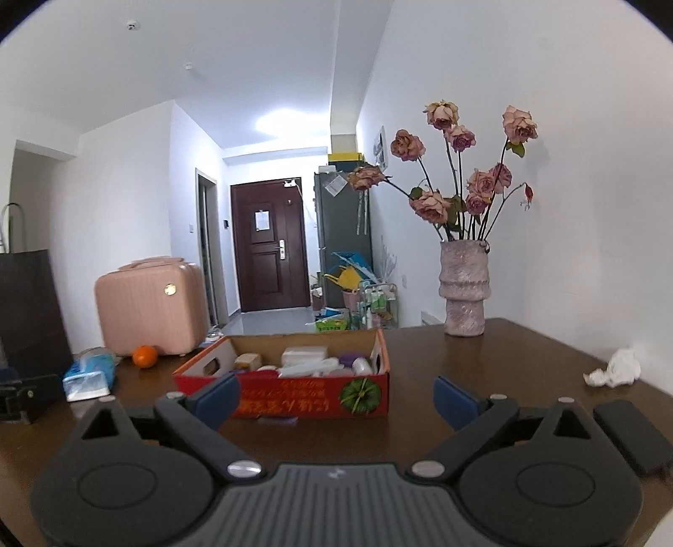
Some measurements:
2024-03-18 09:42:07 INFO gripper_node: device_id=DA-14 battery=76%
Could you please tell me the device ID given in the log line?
DA-14
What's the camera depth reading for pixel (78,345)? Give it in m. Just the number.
2.71
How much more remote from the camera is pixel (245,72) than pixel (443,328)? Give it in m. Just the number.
1.40
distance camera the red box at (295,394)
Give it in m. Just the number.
0.42
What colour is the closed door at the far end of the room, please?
Dark brown
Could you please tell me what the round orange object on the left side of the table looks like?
An orange fruit
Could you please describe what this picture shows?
A robot gripper is held over a dark table with a box of items, a small case and a vase of flowers, in a white-walled home with a door in the background.
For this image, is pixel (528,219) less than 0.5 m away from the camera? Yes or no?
No.
